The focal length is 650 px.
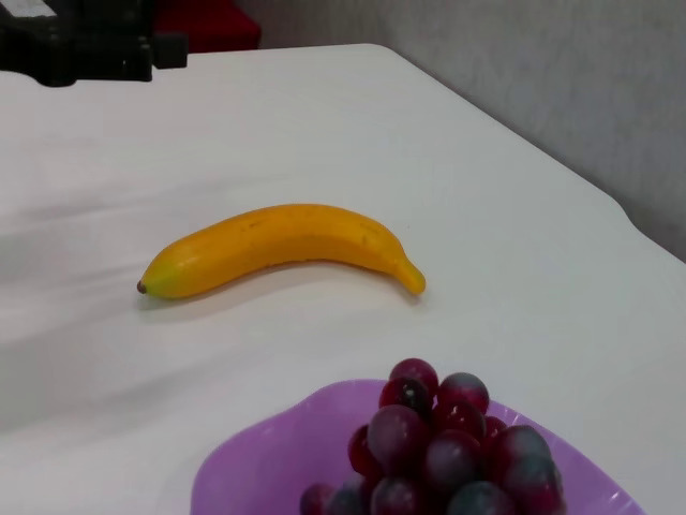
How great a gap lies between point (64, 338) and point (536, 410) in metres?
0.29

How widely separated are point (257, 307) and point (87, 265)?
122 millimetres

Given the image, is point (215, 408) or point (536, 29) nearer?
point (215, 408)

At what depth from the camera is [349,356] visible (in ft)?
1.38

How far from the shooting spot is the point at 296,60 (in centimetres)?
79.5

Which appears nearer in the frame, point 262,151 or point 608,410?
point 608,410

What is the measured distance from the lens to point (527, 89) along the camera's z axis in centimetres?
72.7

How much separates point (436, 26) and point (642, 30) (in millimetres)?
285

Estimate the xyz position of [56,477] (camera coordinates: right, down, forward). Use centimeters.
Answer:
(-14.9, 11.1, 33.1)

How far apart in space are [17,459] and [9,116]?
366mm

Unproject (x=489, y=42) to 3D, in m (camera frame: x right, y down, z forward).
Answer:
(0.161, -0.251, 0.759)

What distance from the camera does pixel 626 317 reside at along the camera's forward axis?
500mm

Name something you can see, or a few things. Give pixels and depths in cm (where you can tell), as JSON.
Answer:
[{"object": "grape", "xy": [440, 452]}, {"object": "banana", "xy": [279, 246], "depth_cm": 46.0}]

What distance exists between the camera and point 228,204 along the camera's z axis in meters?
0.53

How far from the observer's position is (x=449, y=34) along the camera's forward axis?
0.81m

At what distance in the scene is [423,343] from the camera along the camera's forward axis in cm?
44.0

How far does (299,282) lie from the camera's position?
0.47 metres
